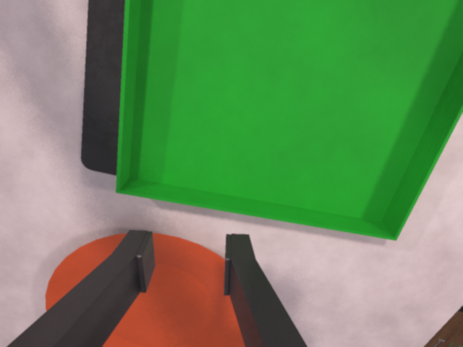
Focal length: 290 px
Query: I need to line up with the spot at pixel (150, 45). How far sideways, in meters?
Result: left by 0.051 m
Query: In the wrist image, what vertical offset does the plate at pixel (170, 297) have from the end effector's pointing axis, in meters?
Result: down by 0.203 m
Query: Where does the spot at pixel (7, 248) sit laterally compared with the fingertips, in meters?
Result: left by 0.241 m
Query: In the left-right direction, how far is the plate from the fingers, in meters?
Result: left by 0.058 m
